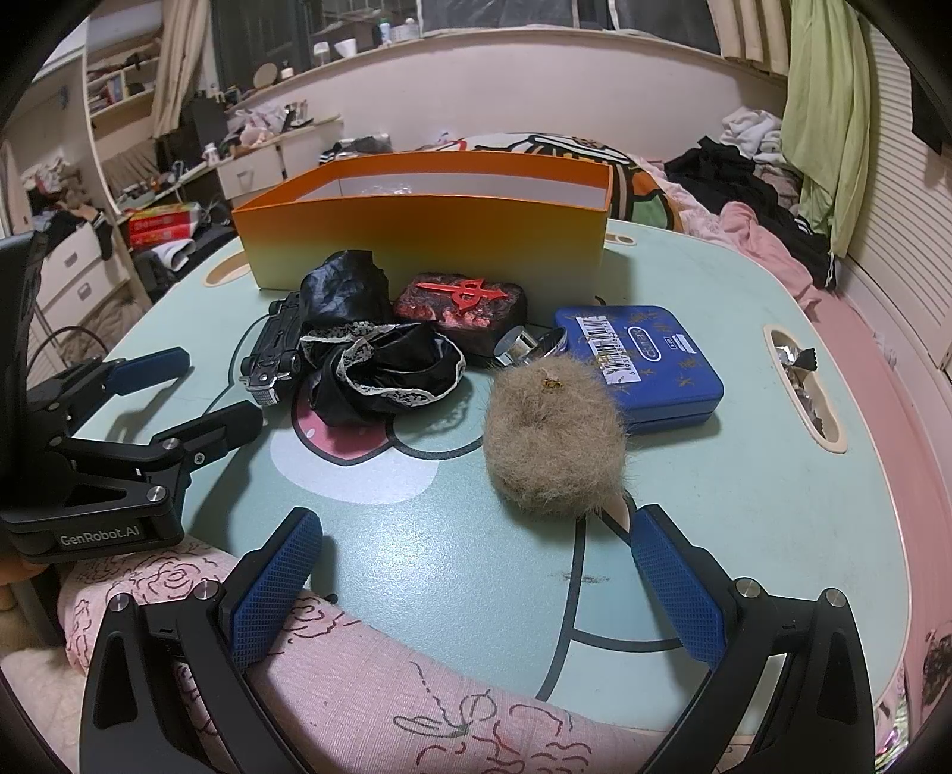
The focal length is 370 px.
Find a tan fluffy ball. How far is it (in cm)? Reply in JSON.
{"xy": [553, 439], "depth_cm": 10.3}
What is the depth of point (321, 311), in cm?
13.9
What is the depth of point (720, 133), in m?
0.82
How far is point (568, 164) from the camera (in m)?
0.22
